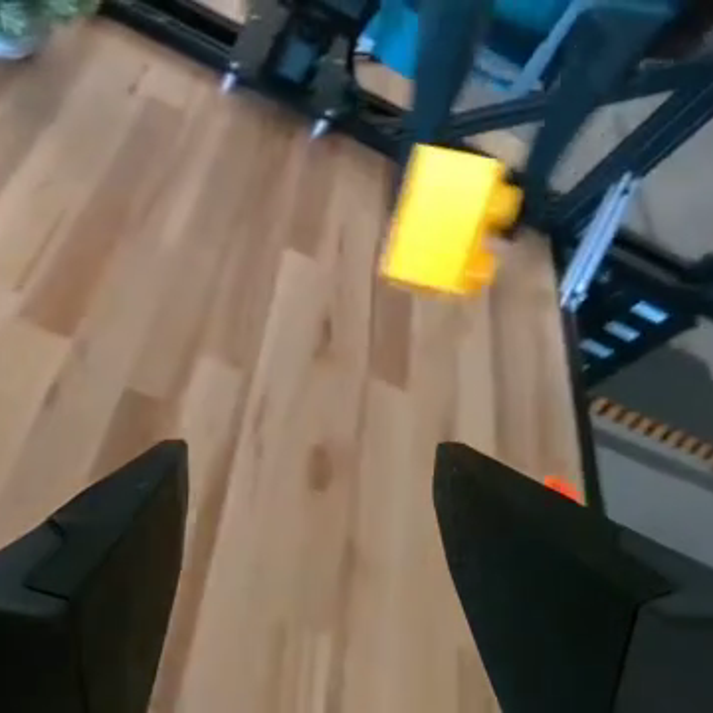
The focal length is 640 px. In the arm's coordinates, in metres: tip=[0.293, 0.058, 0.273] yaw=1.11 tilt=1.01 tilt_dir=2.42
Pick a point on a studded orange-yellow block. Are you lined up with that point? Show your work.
Studded orange-yellow block: at (460, 199)
Spot straight below the gripper: (75, 702)
Error right in the image: about 0.041 m
Error up in the image: about 0.081 m
Image right, in the arm's axes = (cos(yaw), sin(yaw)) = (cos(1.11), sin(1.11)) = (0.445, 0.896)
Image up, in the arm's axes = (-sin(yaw), cos(yaw)) = (-0.896, 0.445)
Move = error right * image right + error up * image up = 0.041 * (0.445, 0.896) + 0.081 * (-0.896, 0.445) = (-0.054, 0.073) m
New position = tip + move = (0.293, 0.058) + (-0.054, 0.073) = (0.239, 0.131) m
Distance to move = sqrt((-0.054)^2 + 0.073^2) = 0.091 m
Lined up (within 0.02 m)? 0.091 >= 0.02, so no
